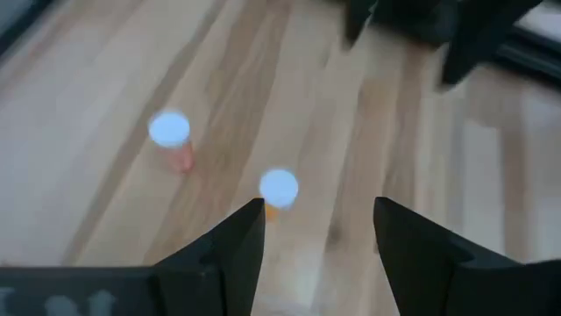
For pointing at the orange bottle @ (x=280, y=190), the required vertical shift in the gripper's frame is down.
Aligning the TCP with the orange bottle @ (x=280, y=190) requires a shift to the left.
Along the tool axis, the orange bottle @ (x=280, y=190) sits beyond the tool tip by 7 cm.
